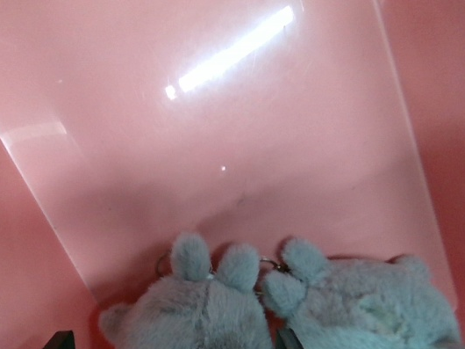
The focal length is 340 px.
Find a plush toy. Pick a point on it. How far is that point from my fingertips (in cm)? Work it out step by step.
Where the fingertips would meet: pixel (175, 336), depth ≈ 16.4 cm
Plush toy: pixel (192, 343), depth ≈ 16.0 cm
Ahead = object depth - fingertip depth = 16.0 - 16.4 = -0.4 cm
Right of the fingertips ≈ 0.8 cm
Down from the fingertips ≈ 0.2 cm
Straight-line distance = √(ahead² + right² + down²) = √((-0.4)² + 0.8² + 0.2²) = 0.9 cm
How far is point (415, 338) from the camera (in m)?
0.147
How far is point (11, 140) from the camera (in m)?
0.193
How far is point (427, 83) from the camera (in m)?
0.166
